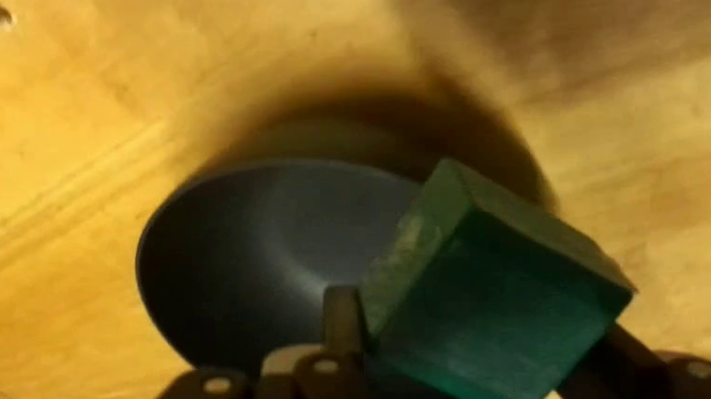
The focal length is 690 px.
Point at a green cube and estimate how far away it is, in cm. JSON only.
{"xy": [498, 302], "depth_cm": 14.0}
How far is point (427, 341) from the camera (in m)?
0.14
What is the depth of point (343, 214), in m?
0.32
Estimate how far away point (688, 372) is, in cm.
12.3
